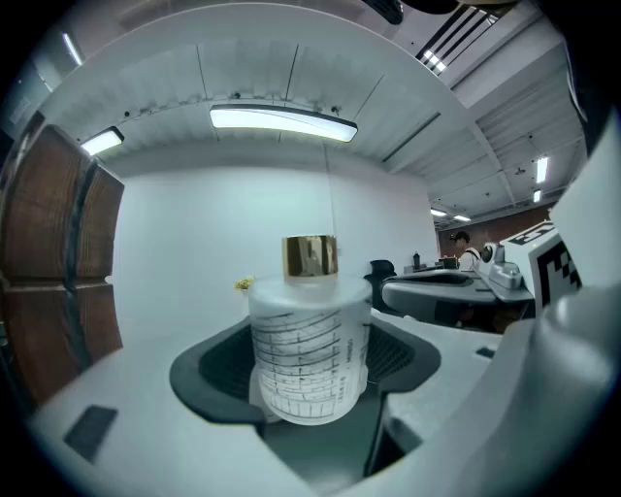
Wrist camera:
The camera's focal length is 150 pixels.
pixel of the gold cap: x=310, y=255
